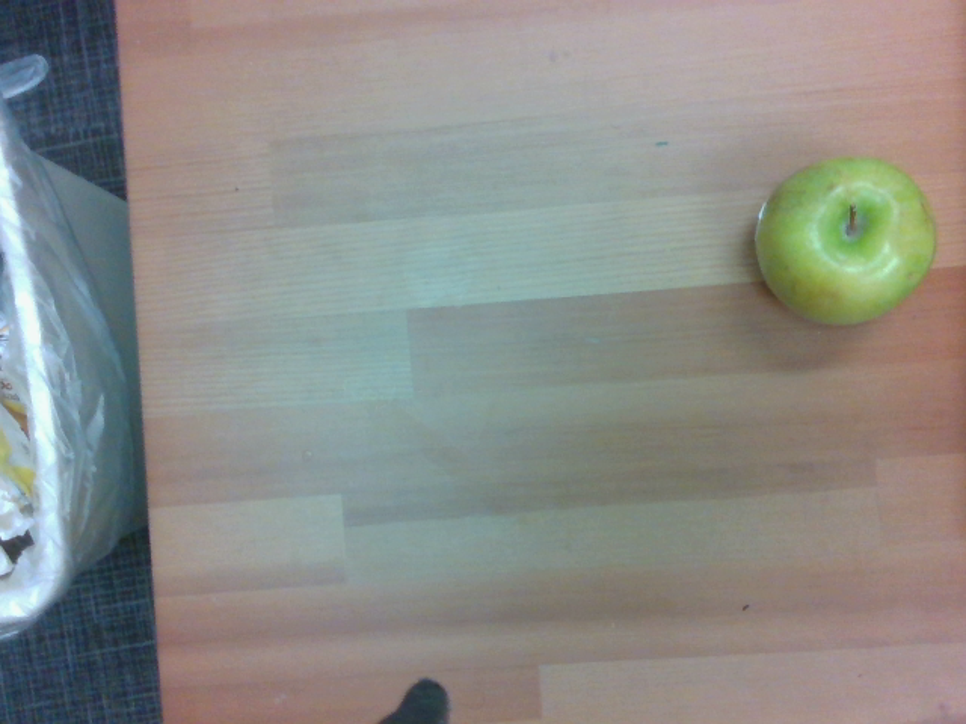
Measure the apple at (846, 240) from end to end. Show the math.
Real size: about 6.7 cm
Endpoints: (809, 166), (882, 312)
Apparent size = sqrt((882 - 809)^2 + (312 - 166)^2) = 163 px
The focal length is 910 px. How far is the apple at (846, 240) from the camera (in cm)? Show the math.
Distance = focal length * real size / apparent size = 910 * 6.7 / 163 = 37.4 cm
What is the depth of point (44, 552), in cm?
49.1
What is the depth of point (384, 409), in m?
0.424
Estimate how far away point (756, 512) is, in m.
0.416
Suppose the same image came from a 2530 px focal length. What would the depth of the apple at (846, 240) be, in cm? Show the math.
Distance = focal length * real size / apparent size = 2530 * 6.7 / 163 = 104.0 cm
